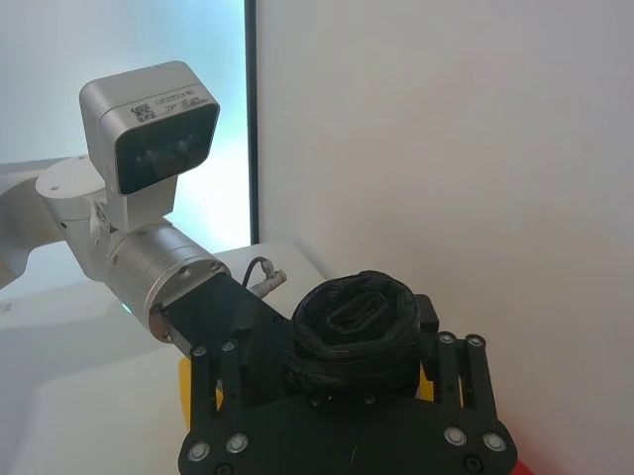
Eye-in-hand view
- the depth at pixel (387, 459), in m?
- 0.103 m
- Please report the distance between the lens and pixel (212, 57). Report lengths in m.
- 0.660 m
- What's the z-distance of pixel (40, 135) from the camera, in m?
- 0.602 m
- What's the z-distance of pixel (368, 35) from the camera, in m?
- 0.437 m
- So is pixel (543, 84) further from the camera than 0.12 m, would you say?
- Yes
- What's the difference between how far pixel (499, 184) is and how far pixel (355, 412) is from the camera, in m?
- 0.208 m
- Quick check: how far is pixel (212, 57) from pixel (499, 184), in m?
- 0.541 m
